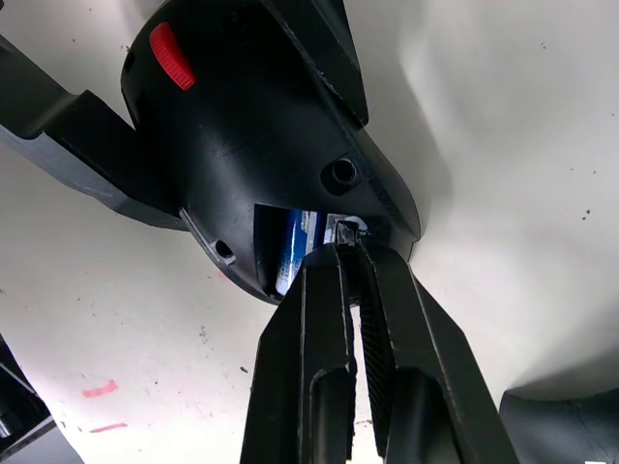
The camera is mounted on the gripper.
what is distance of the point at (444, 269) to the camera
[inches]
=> 4.8
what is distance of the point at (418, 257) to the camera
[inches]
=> 4.8
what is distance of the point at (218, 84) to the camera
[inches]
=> 3.7
